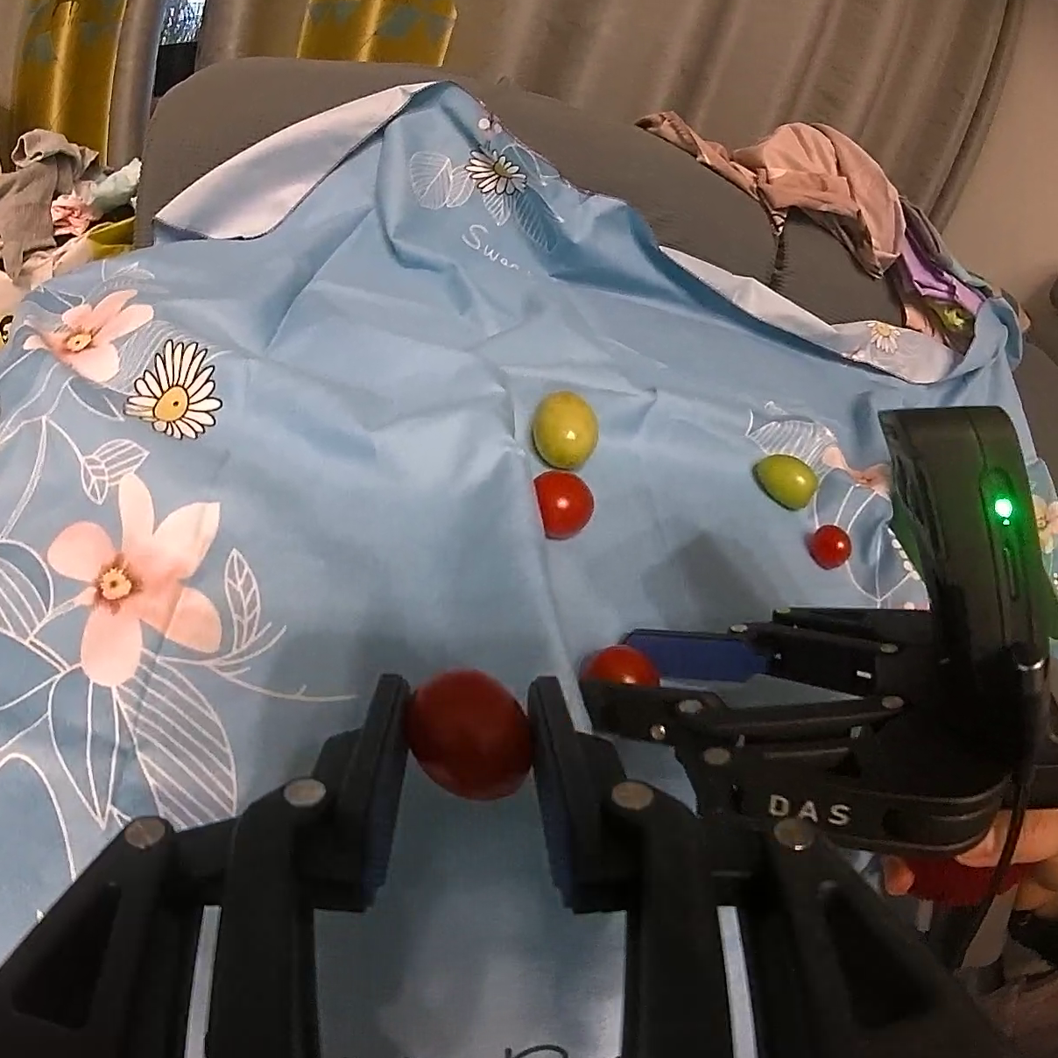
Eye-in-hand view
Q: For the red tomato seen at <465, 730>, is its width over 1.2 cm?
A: yes
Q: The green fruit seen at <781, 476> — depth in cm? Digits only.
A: 31.7
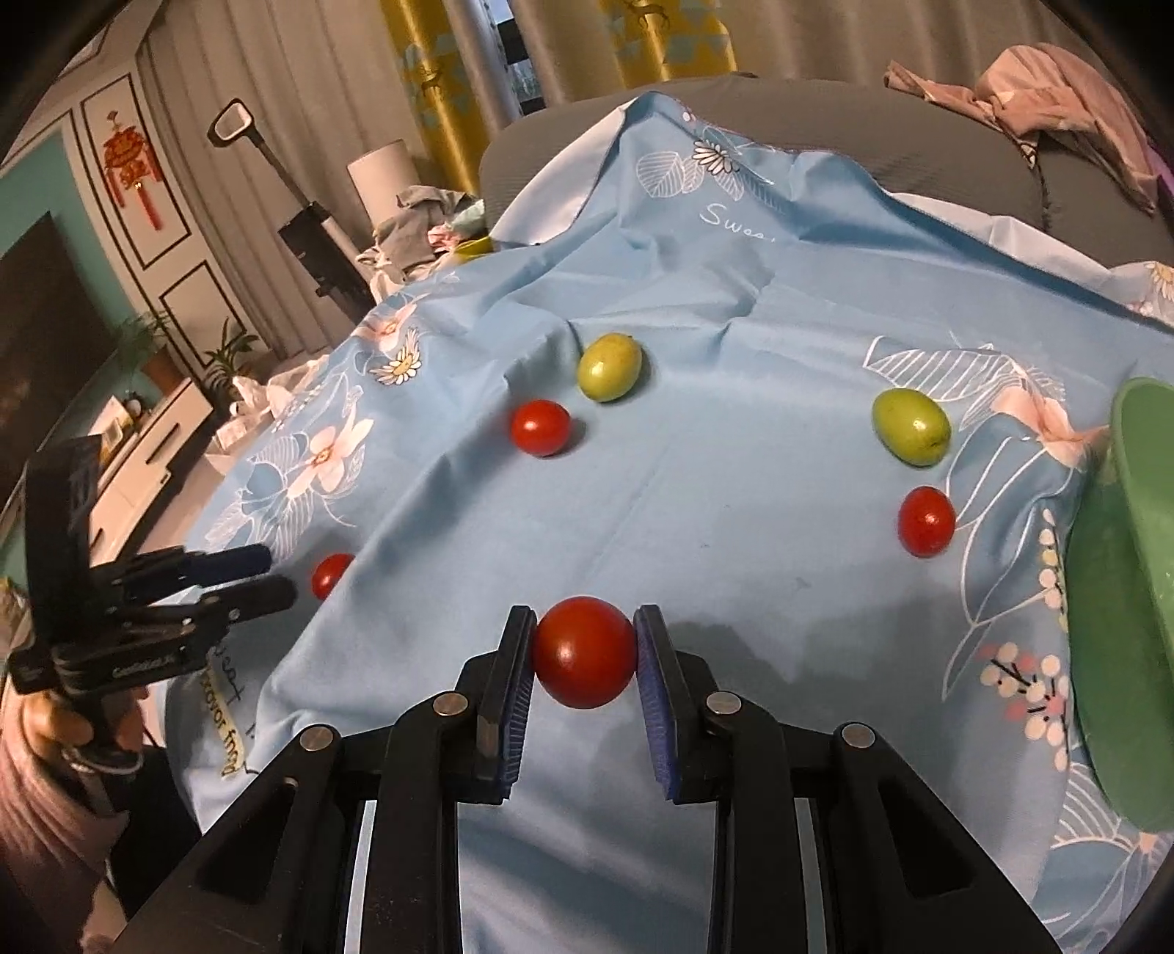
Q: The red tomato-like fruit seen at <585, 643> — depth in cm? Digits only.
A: 10.7
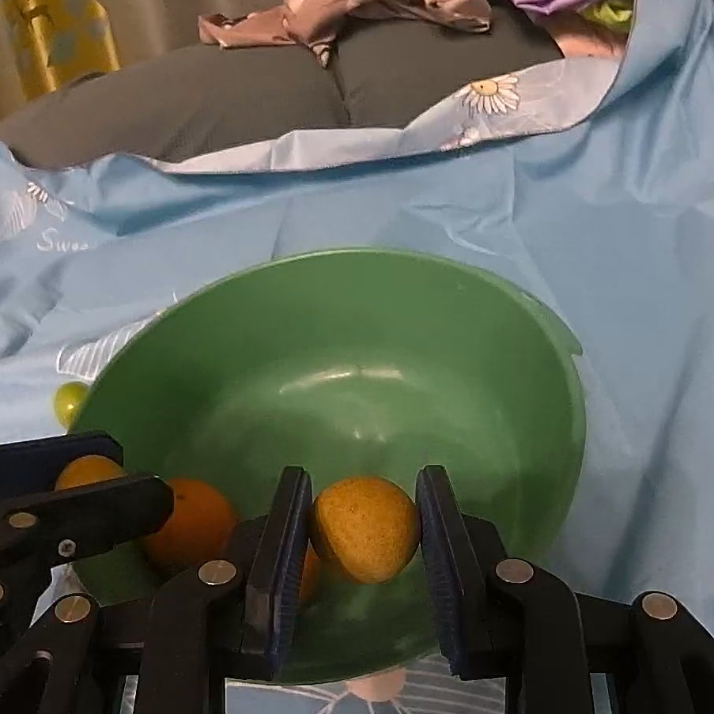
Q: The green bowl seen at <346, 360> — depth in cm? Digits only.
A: 27.6
